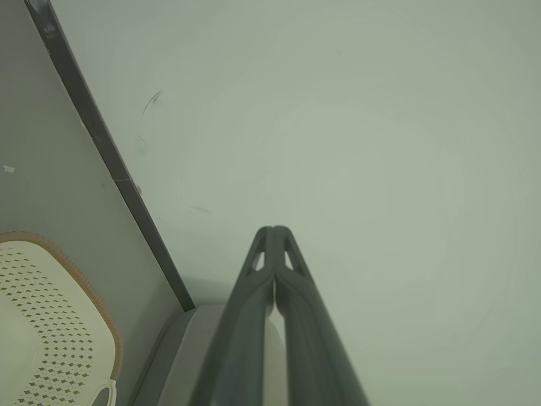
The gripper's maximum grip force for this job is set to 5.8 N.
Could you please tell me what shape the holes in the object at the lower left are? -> Small diamonds
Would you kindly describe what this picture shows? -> A dark two-fingered gripper points toward a plain pale surface, with a dark strip running diagonally on the left and part of a cream perforated basket with a tan rim at the lower left.
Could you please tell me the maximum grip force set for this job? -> The maximum grip force is set to 5.8 N.
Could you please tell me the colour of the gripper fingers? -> Dark grey
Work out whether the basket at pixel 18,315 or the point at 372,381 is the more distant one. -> The point at 372,381
